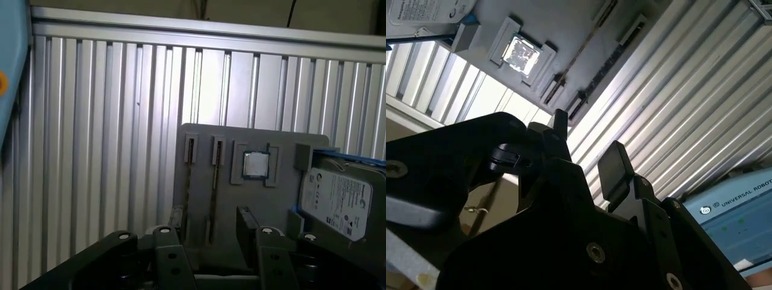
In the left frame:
lens-to-grey holder @ <284, 193> distance ... 32.8cm
lens-to-point <162, 131> distance ... 32.5cm
lens-to-point <283, 244> distance ... 10.5cm
lens-to-point <257, 17> distance ... 32.6cm
lens-to-point <211, 216> distance ... 32.4cm
lens-to-point <211, 122> distance ... 32.5cm
